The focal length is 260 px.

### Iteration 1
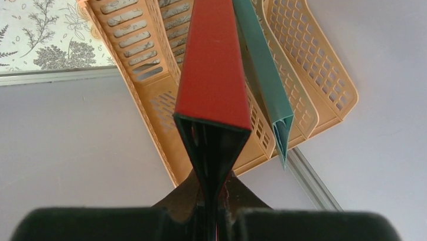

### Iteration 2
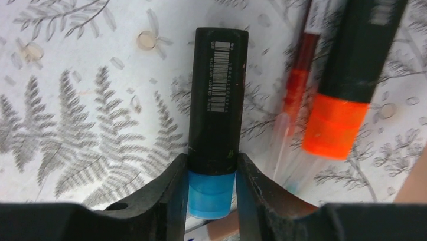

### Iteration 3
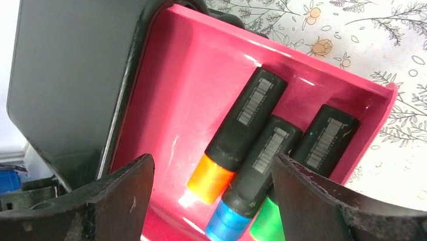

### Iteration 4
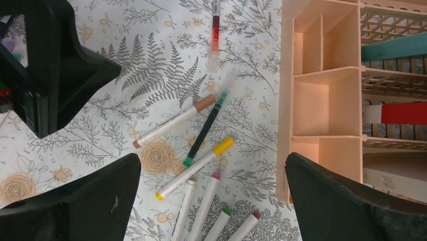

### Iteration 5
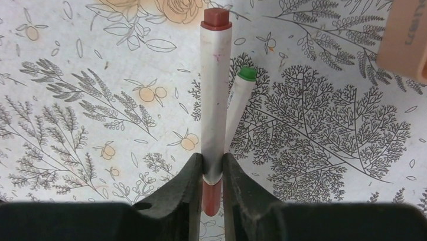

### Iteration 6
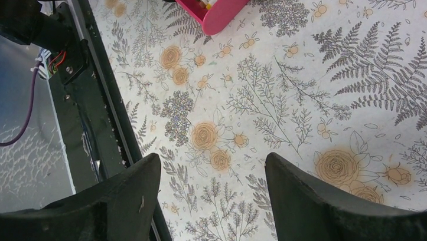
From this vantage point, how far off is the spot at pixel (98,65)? 19.4 inches.
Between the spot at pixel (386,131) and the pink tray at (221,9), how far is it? 9.8 inches.
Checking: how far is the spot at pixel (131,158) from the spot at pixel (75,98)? 7.6 inches.
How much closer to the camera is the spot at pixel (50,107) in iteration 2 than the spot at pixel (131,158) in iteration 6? 10.9 inches.
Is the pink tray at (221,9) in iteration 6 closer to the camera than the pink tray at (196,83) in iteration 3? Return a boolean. False
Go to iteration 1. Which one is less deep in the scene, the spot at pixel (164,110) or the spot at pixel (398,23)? The spot at pixel (398,23).
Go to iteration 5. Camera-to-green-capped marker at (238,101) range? 6.9 inches.
